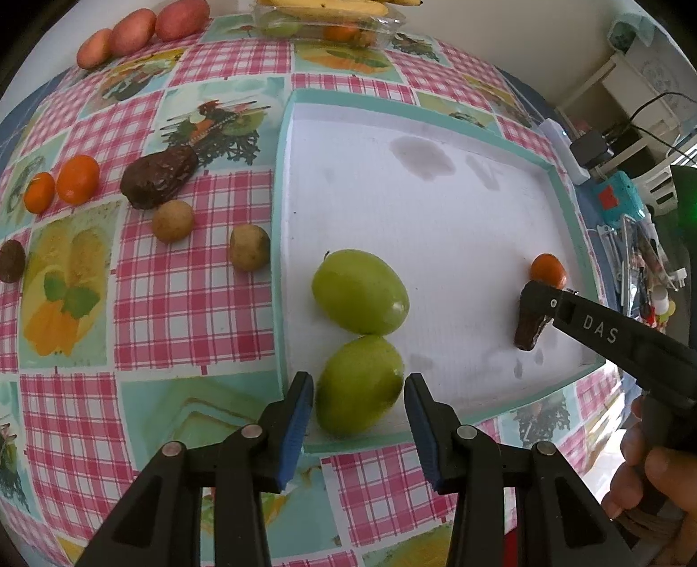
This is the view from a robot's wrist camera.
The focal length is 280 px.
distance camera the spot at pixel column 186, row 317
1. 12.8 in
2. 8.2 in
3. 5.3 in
3.
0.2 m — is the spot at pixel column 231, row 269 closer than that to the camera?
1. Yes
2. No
1.
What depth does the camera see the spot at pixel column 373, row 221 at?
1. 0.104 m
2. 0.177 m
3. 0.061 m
2.
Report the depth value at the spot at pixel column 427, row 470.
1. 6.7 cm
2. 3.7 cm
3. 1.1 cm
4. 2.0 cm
1.
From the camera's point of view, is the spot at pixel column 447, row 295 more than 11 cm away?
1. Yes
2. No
1.
